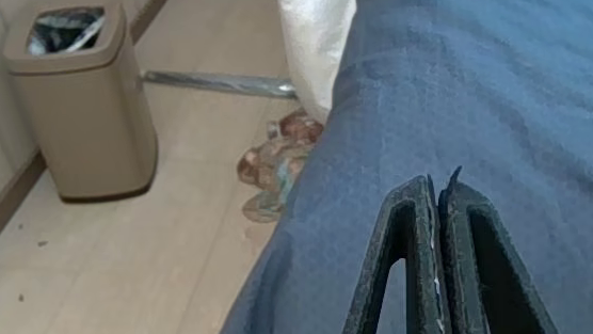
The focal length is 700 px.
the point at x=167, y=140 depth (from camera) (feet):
5.0
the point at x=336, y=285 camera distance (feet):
1.4
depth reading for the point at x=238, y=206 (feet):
4.4
